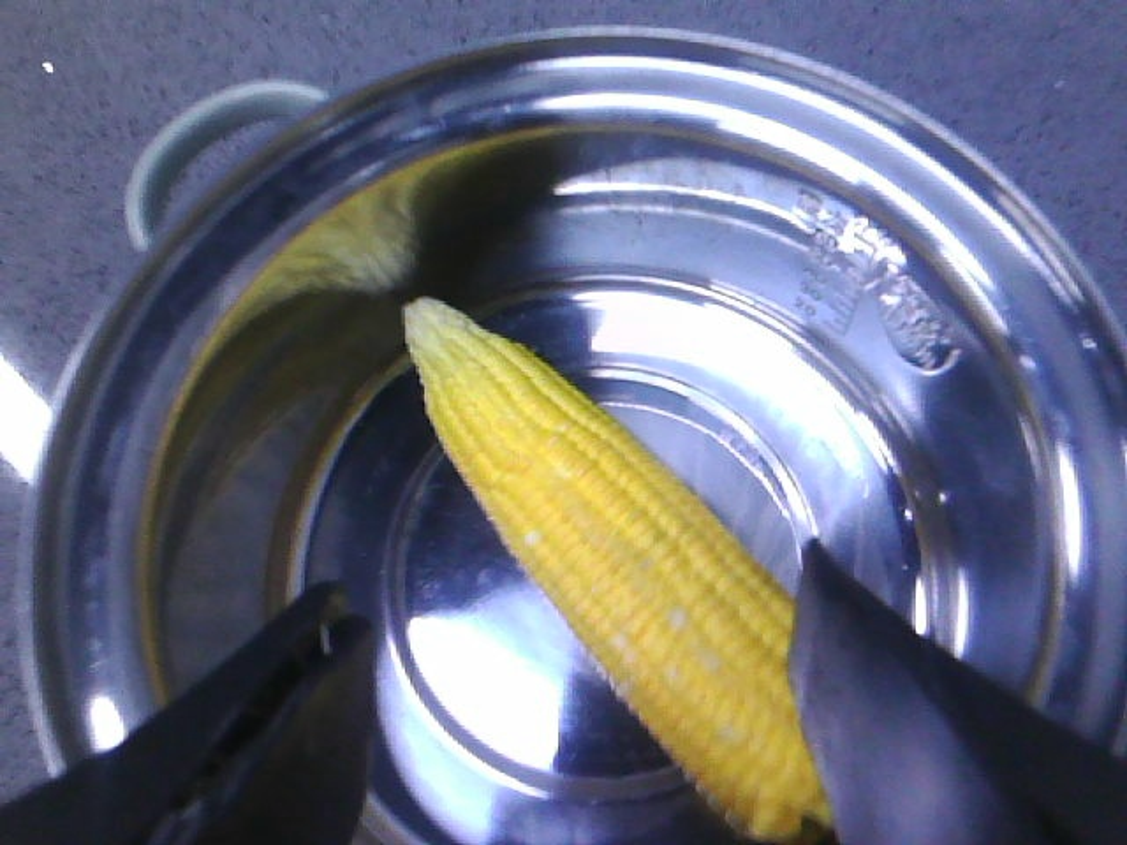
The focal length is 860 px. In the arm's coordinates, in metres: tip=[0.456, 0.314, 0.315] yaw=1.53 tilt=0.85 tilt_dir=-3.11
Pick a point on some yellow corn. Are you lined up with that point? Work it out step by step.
Yellow corn: pixel (599, 527)
Going straight down, the gripper lands at: (624, 760)
Gap right in the picture ≈ -0.001 m
Gap up in the picture ≈ 0.049 m
Picture right, in the arm's axes = (cos(yaw), sin(yaw)) = (cos(1.53), sin(1.53)) = (0.041, 0.999)
Picture up, in the arm's axes = (-sin(yaw), cos(yaw)) = (-0.999, 0.041)
Move = gap right × picture right + gap up × picture up = -0.001 × (0.041, 0.999) + 0.049 × (-0.999, 0.041) = (-0.049, 0.001) m
New position = tip + move = (0.456, 0.314) + (-0.049, 0.001) = (0.407, 0.315) m
Length of the move = √((-0.049)² + 0.001²) = 0.049 m
Lined up (within 0.02 m)? 0.049 ≥ 0.02, so no
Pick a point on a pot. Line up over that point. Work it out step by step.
Pot: pixel (987, 229)
Going straight down, the gripper lands at: (624, 760)
Gap right in the picture ≈ 0.090 m
Gap up in the picture ≈ 0.098 m
Picture right, in the arm's axes = (cos(yaw), sin(yaw)) = (cos(1.53), sin(1.53)) = (0.041, 0.999)
Picture up, in the arm's axes = (-sin(yaw), cos(yaw)) = (-0.999, 0.041)
Move = gap right × picture right + gap up × picture up = 0.090 × (0.041, 0.999) + 0.098 × (-0.999, 0.041) = (-0.094, 0.094) m
New position = tip + move = (0.456, 0.314) + (-0.094, 0.094) = (0.362, 0.408) m
Length of the move = √((-0.094)² + 0.094²) = 0.133 m
Lined up already (within 0.02 m)? 0.133 ≥ 0.02, so no
